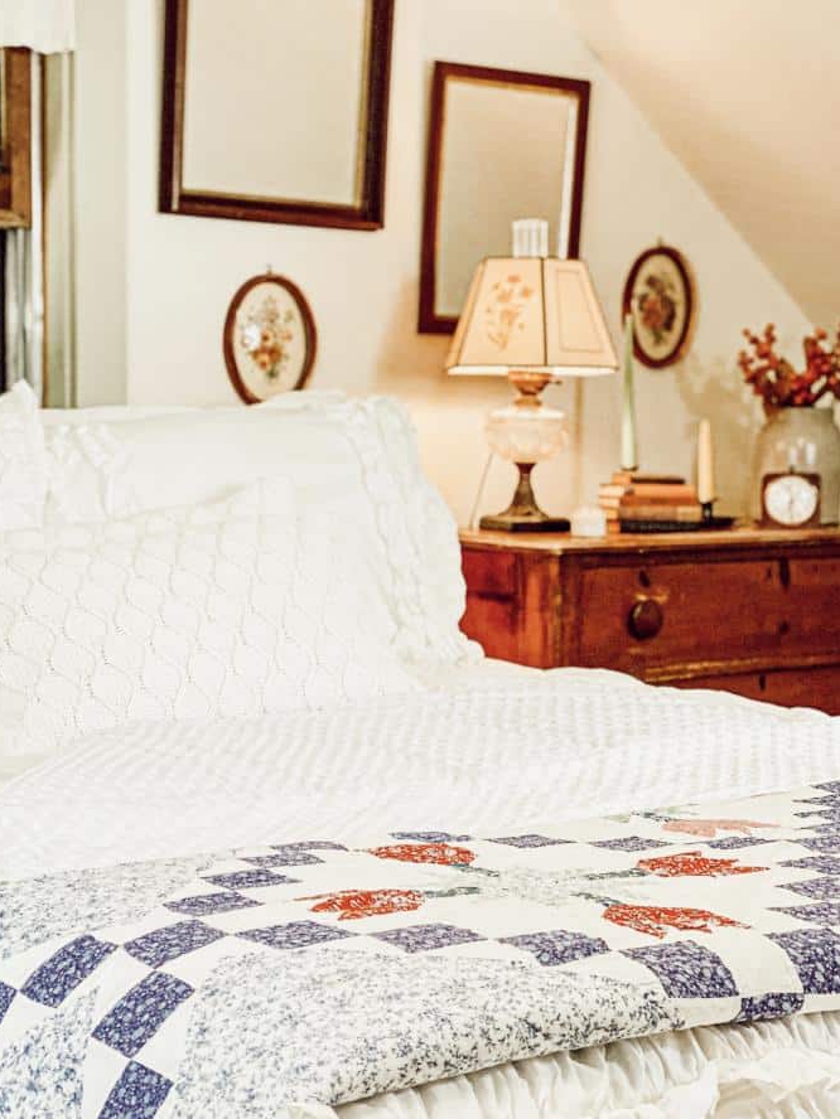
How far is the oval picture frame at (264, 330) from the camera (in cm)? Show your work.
Endpoints: (265, 272), (264, 402)
Physical span ≈ 23.9 cm
Span in pixels = √((265 − 264)² + (402 − 272)²) = 130 px
Focal length ≈ 1760 px
Distance = focal length × physical span ÷ span in pixels = 1760 × 23.9 ÷ 130 = 323.6 cm
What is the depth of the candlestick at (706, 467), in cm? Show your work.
Endpoints: (703, 419), (705, 504)
Physical span ≈ 16.9 cm
Span in pixels = √((705 − 703)² + (504 − 419)²) = 85 px
Distance = focal length × physical span ÷ span in pixels = 1760 × 16.9 ÷ 85 = 349.9 cm
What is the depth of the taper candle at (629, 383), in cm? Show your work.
Endpoints: (629, 314), (628, 472)
Physical span ≈ 31.6 cm
Span in pixels = √((629 − 628)² + (472 − 314)²) = 158 px
Distance = focal length × physical span ÷ span in pixels = 1760 × 31.6 ÷ 158 = 352.0 cm
